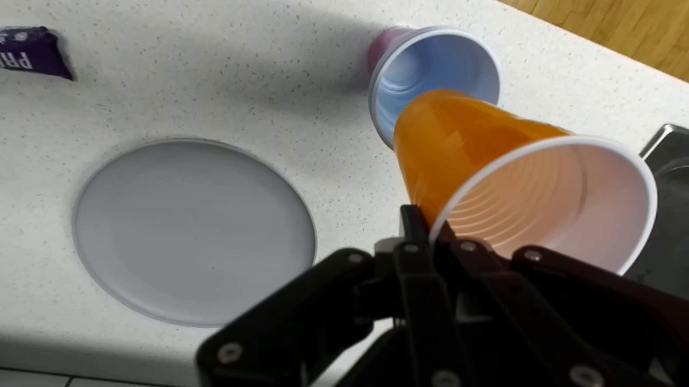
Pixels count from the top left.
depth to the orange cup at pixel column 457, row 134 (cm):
16.7
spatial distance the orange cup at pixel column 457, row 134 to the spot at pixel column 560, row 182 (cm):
6.9
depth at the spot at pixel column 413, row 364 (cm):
7.5
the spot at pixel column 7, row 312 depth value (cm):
50.1
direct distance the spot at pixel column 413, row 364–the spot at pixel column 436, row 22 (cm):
35.9
